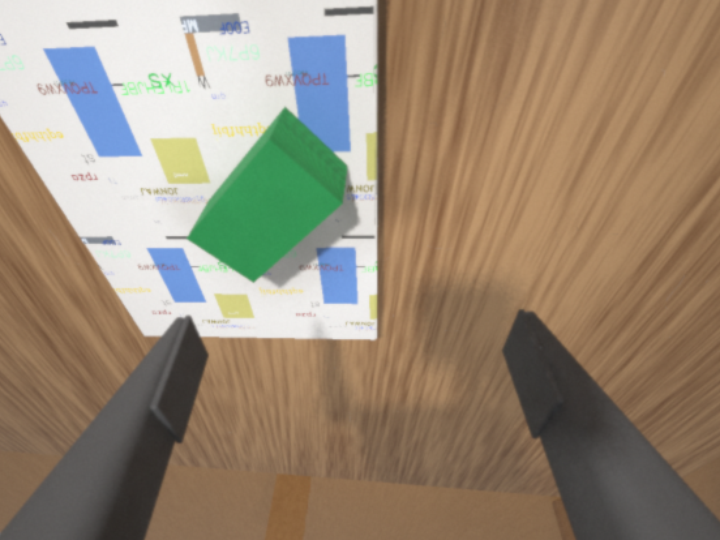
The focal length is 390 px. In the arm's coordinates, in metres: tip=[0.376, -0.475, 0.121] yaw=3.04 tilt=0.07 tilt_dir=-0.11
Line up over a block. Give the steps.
Block: at (271, 198)
Spot straight below the gripper: (366, 157)
Gap right in the image ~ -0.037 m
Gap up in the image ~ -0.002 m
Image right, in the arm's axes = (cos(yaw), sin(yaw)) = (cos(3.04), sin(3.04)) = (-0.995, 0.101)
Image up, in the arm's axes = (-sin(yaw), cos(yaw)) = (-0.101, -0.995)
Move = gap right * image right + gap up * image up = -0.037 * (-0.995, 0.101) + (-0.002) * (-0.101, -0.995) = (0.037, -0.002) m
Goal = tip + move = (0.376, -0.475) + (0.037, -0.002) = (0.413, -0.477) m
Distance to move = sqrt(0.037**2 + (-0.002)**2) = 0.037 m
Lined up to begin with (within 0.02 m)? 0.037 >= 0.02, so no
